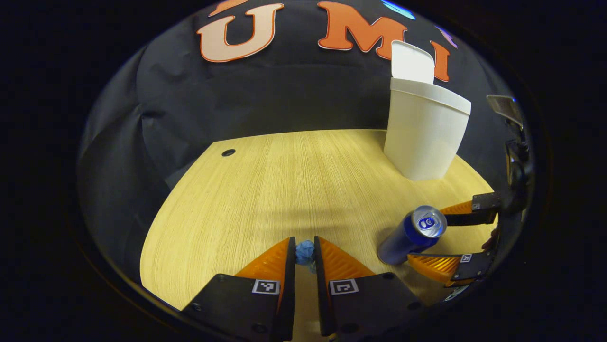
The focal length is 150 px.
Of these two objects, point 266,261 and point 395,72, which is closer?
point 266,261

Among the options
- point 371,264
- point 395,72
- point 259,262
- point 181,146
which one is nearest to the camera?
point 259,262

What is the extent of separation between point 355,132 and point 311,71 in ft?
1.121

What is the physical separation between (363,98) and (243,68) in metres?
0.449

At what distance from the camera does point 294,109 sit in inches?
19.91

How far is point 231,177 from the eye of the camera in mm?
399

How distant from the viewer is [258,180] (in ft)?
1.270

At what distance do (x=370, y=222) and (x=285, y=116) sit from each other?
1.582ft

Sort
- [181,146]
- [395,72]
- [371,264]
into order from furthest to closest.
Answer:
[181,146] > [395,72] > [371,264]

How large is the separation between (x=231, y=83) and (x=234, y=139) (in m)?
0.280

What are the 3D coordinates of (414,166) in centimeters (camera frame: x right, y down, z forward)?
(28.2, -2.0, 31.8)

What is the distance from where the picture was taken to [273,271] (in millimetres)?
83

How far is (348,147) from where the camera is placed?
506 mm

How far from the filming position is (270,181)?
1.253 feet

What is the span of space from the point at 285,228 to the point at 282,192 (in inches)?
4.18

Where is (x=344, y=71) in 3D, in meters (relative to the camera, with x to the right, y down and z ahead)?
(0.140, -0.402, 0.402)

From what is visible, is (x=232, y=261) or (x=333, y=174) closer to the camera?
(x=232, y=261)

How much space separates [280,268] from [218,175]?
406 millimetres

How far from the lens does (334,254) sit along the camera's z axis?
107 mm

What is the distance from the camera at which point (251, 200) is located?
328mm

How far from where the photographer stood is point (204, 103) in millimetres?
408

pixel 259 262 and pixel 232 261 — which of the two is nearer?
pixel 259 262

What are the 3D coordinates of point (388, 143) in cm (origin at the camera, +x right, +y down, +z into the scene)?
(25.7, -10.5, 41.1)
